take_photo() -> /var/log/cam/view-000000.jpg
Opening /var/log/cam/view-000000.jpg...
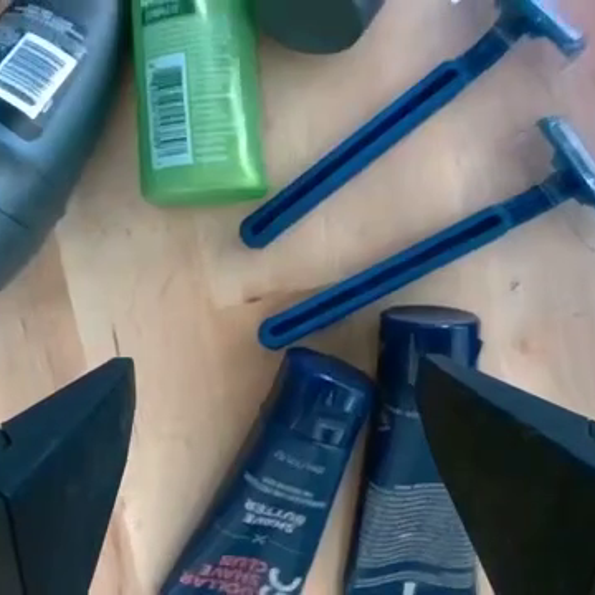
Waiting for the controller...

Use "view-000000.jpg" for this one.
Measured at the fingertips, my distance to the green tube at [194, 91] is 88 mm.
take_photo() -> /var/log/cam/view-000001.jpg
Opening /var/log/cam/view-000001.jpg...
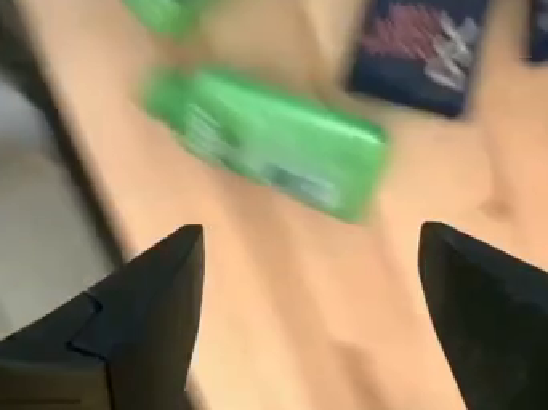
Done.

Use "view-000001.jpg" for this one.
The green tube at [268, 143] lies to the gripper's left.
